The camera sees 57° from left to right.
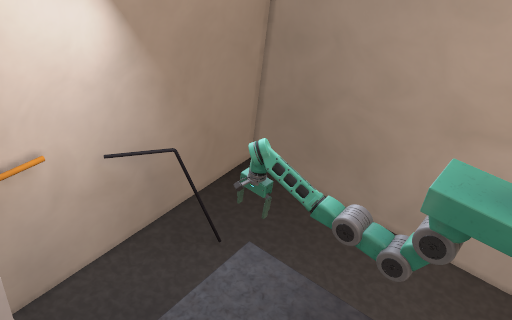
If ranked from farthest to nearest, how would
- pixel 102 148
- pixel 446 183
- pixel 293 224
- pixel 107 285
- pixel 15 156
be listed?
pixel 293 224, pixel 107 285, pixel 102 148, pixel 15 156, pixel 446 183

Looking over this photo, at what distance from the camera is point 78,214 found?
2.50 meters

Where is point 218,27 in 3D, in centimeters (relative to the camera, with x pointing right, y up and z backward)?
(-21.9, 77.4, -277.1)

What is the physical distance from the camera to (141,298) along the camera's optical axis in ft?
8.49

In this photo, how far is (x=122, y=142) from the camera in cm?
253.7

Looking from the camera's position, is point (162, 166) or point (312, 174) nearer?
point (162, 166)

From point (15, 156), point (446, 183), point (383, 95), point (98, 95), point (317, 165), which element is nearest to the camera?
point (446, 183)

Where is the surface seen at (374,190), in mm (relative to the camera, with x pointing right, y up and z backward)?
(797, -205, -3193)

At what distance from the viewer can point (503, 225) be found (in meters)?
1.07

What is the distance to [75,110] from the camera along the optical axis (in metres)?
2.19

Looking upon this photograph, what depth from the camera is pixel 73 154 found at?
2.30 m

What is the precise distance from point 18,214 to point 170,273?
91.7 cm

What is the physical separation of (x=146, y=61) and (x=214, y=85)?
63.6 centimetres

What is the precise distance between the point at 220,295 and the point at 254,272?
17.8 cm

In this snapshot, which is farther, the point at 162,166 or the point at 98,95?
the point at 162,166

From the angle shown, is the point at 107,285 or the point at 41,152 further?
the point at 107,285

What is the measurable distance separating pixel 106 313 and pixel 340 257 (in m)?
1.43

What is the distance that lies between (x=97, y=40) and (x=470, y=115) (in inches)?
77.24

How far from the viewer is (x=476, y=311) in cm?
276.2

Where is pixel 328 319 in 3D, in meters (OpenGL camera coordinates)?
(0.266, -0.586, -1.743)

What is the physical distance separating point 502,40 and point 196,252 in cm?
203.8

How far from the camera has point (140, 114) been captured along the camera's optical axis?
2.56 m

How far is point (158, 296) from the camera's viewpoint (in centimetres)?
261.2
